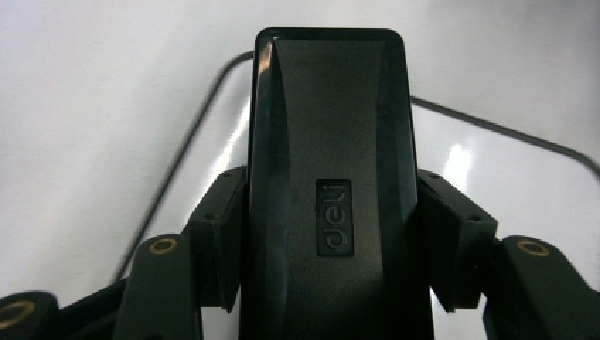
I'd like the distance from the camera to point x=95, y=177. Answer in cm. ~12.1 centimetres.
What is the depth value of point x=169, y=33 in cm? ~14.0 centimetres.
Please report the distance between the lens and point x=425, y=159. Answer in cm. ~11.6 centimetres.
